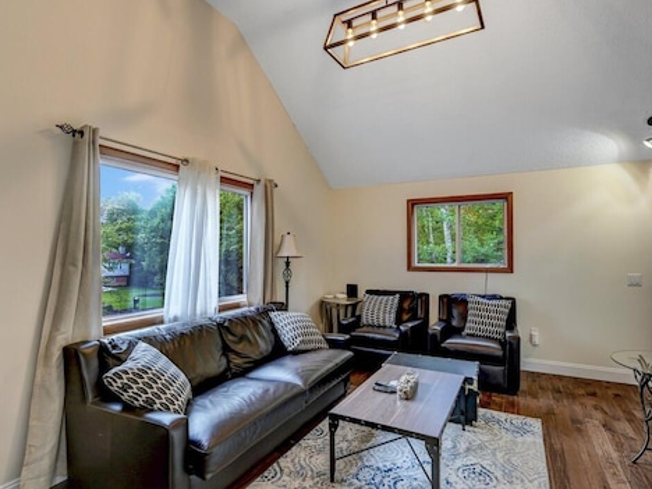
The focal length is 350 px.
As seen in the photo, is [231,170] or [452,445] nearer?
[452,445]

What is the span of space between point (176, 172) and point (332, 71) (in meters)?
1.88

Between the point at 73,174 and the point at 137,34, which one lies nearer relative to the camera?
the point at 73,174

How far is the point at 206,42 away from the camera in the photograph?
10.5 ft

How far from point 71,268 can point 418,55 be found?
10.6 feet

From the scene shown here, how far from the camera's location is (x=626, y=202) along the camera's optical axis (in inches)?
144

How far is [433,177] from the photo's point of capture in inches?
180

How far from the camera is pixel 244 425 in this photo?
6.39 ft

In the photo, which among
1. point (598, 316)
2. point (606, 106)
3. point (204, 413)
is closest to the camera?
point (204, 413)

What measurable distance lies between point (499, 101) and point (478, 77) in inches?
13.6

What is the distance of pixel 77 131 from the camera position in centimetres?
223

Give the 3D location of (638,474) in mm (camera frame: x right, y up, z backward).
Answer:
(1904, -1397, -2106)

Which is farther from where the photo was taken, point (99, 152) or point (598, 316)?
point (598, 316)

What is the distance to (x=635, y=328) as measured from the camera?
360 cm

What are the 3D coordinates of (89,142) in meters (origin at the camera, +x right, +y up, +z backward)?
(-1.47, 0.63, -2.24)

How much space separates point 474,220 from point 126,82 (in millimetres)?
3910

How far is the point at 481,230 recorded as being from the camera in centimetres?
441

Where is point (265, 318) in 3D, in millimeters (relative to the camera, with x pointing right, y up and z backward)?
(-554, -685, -3289)

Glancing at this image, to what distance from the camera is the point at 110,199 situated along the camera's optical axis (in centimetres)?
260

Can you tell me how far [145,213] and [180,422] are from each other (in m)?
1.76

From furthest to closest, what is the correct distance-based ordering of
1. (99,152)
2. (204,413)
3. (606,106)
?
1. (606,106)
2. (99,152)
3. (204,413)

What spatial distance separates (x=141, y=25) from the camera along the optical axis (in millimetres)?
2651

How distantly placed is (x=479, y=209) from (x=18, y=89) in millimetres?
4401
